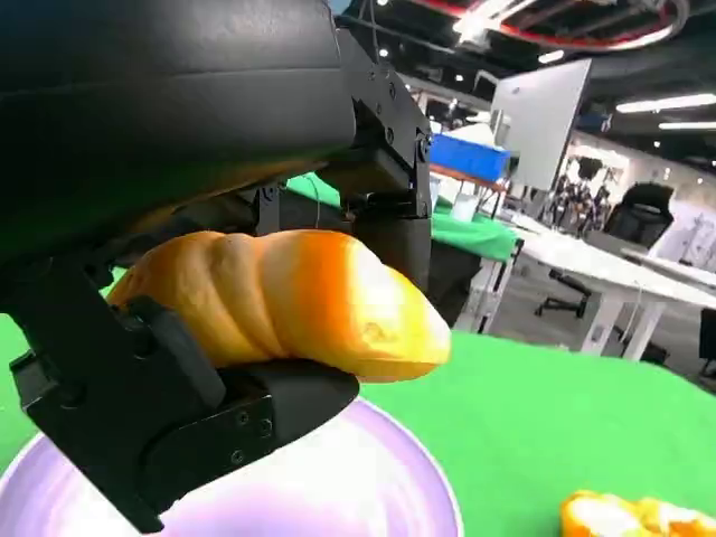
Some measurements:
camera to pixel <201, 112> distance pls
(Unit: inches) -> roughly 2.4in
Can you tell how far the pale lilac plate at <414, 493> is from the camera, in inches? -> roughly 9.0in
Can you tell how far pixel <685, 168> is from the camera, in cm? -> roughly 497.3cm
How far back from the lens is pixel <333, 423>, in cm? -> roughly 27.1cm
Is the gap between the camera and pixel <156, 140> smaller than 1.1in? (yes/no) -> no
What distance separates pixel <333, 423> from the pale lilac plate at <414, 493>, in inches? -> roughly 2.6in
